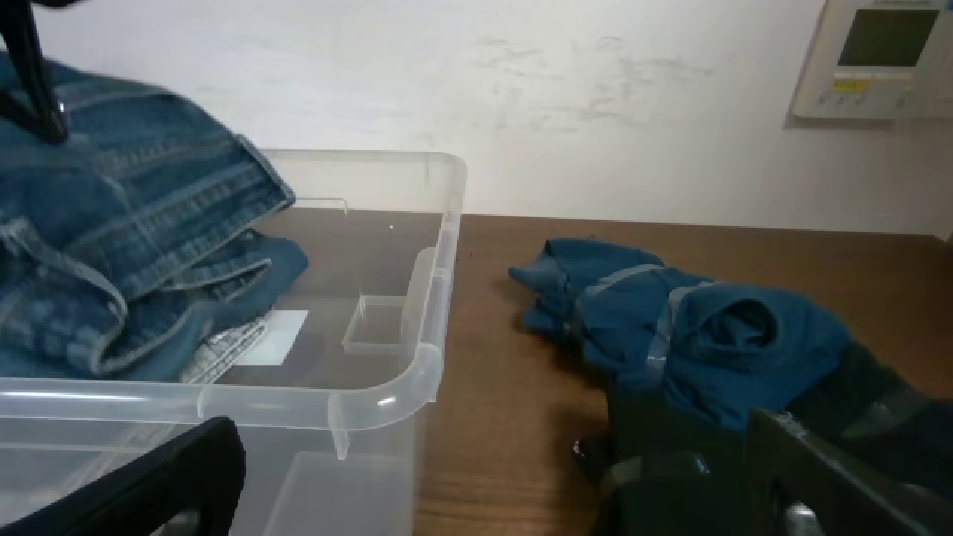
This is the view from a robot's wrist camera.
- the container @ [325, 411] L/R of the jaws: Left.
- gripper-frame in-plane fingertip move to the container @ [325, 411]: 0.05m to the left, 0.03m down.
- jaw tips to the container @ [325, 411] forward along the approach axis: 0.05m.
